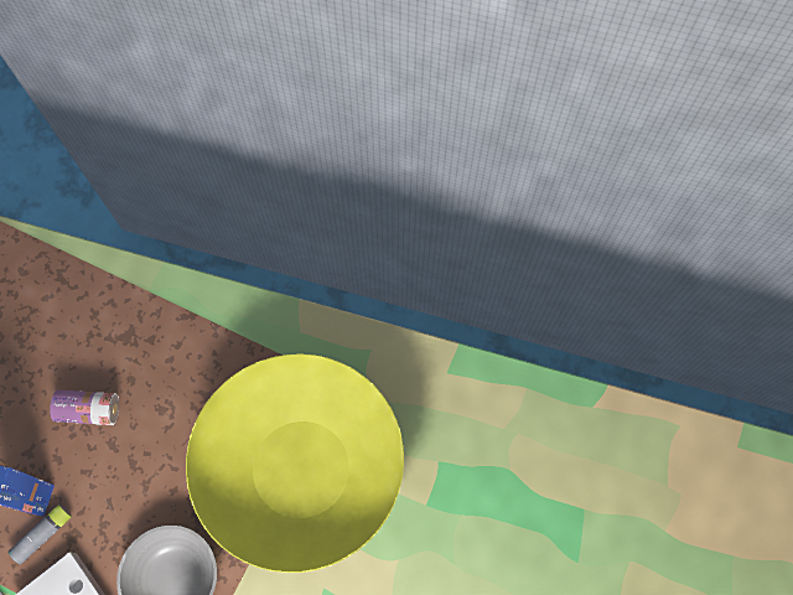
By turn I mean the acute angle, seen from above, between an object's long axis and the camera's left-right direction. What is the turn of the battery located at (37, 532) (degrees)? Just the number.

46

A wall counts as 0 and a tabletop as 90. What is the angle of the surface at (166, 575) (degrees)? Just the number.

90

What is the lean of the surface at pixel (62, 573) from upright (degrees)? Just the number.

90

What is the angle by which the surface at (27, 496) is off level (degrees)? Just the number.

90

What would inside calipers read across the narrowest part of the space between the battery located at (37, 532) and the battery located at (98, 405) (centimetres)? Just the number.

8.2

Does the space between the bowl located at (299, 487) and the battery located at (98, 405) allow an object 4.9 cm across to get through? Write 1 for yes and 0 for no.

1

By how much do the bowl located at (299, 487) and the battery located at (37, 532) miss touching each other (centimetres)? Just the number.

13.6

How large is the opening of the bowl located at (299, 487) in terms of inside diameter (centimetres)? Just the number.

20.9

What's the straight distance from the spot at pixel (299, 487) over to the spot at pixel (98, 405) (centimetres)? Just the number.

22.2

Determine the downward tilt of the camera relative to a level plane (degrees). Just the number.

70

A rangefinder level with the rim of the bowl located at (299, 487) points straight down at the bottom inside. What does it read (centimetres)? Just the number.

6.1

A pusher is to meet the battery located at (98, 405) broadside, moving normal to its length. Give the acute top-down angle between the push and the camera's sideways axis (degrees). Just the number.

87

